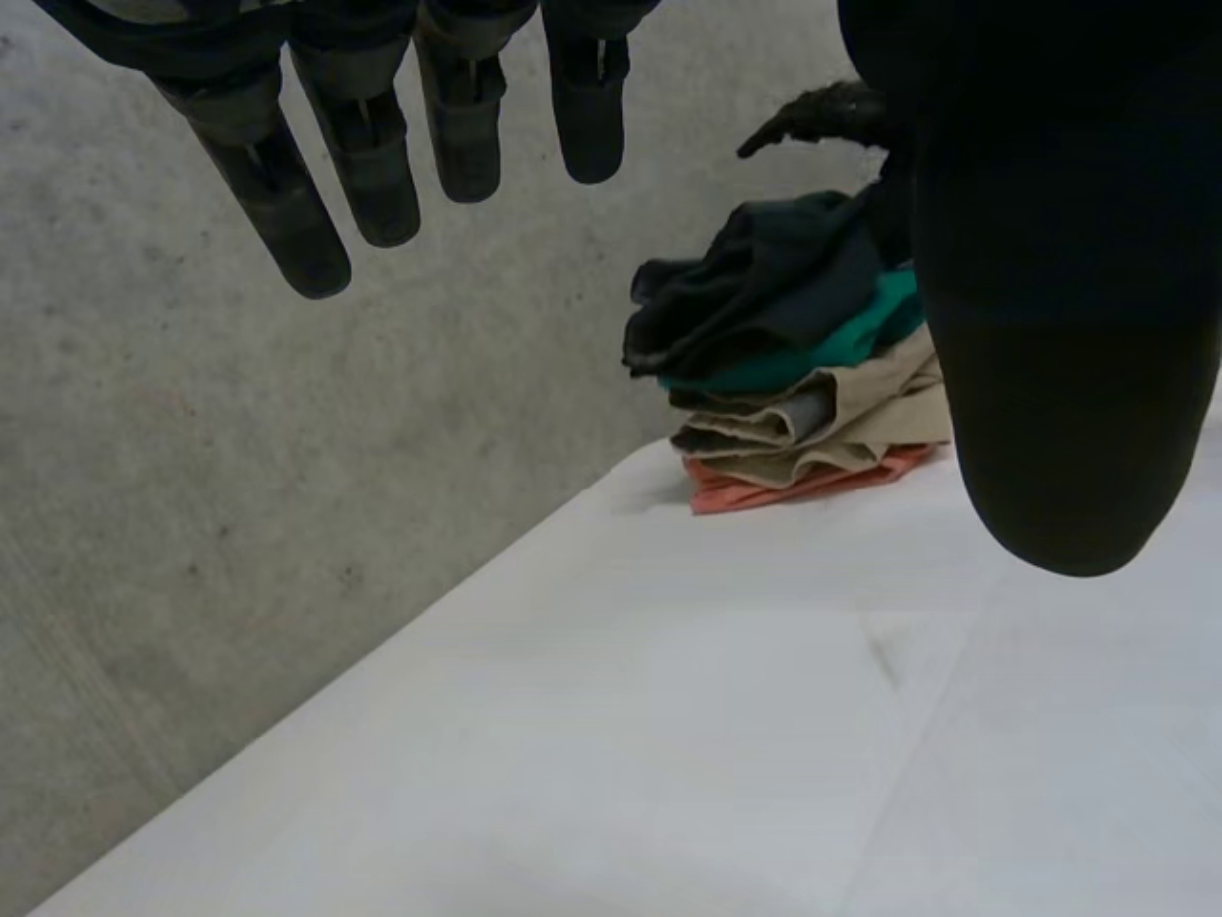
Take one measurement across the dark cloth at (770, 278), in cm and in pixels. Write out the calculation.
Physical span ≈ 19.4 cm
Opposite edges: (632, 316), (876, 249)
Span in pixels = √((876 - 632)² + (316 - 249)²) = 253 px
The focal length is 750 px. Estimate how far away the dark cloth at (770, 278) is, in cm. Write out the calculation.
Depth = focal length × physical span / span in pixels = 750 × 19.4 / 253 = 57.5 cm
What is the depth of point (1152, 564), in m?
0.36
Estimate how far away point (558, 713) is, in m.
0.46
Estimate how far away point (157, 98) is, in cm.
64.0
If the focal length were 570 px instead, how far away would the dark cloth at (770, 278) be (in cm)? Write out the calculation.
Depth = focal length × physical span / span in pixels = 570 × 19.4 / 253 = 43.7 cm
